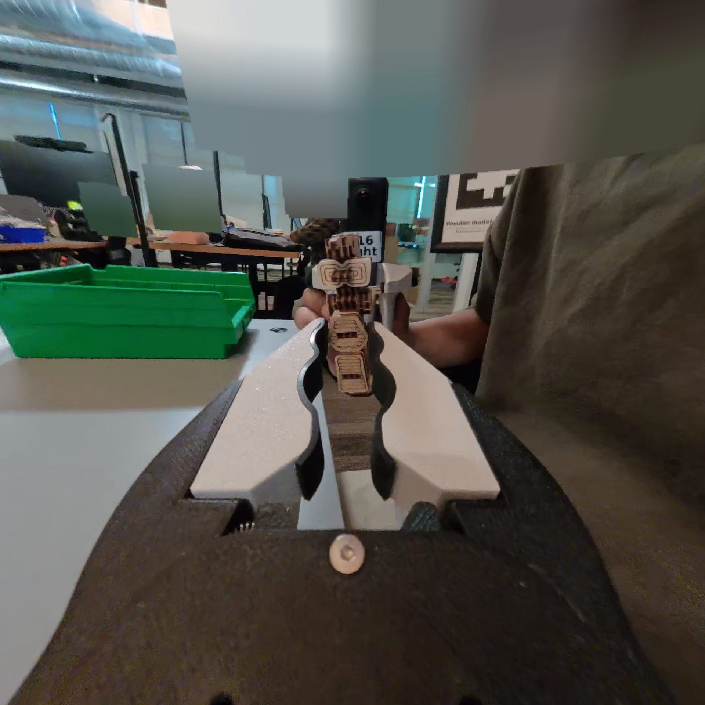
### The green bin near (126, 313) is how far from the point at (10, 352)?
A) 9 cm
B) 38 cm
C) 5 cm
D) 19 cm
D

### how far away is the point at (512, 466) from the point at (78, 541)
A) 25 cm
B) 5 cm
C) 53 cm
D) 11 cm
A

### Distance of the point at (10, 352) from the lens?
A) 16 cm
B) 41 cm
C) 26 cm
D) 10 cm
B

### Camera distance of the point at (512, 466)?
A) 7 cm
B) 3 cm
A

### Range to the green bin near (126, 313)?
A) 72 cm
B) 39 cm
B

### Find the depth of the point at (78, 541).
A) 9 cm
B) 18 cm
B

### How long would a straight line from the point at (372, 404) to the point at (303, 414) be?
A) 63 cm
B) 35 cm
C) 114 cm
D) 20 cm
A

